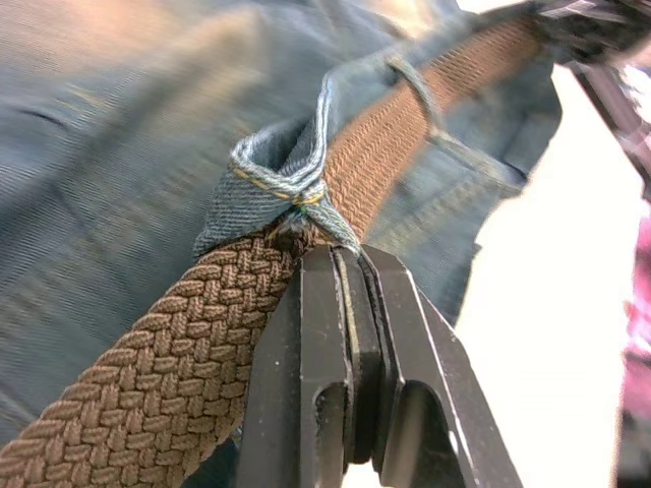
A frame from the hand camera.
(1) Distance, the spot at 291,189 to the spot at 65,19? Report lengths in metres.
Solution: ~0.212 metres
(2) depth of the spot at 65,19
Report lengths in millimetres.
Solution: ~212 millimetres
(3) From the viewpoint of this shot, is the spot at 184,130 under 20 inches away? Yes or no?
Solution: yes
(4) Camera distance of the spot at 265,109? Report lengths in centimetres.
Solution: ~22.5 centimetres
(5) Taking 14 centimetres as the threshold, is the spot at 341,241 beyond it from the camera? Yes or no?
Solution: no
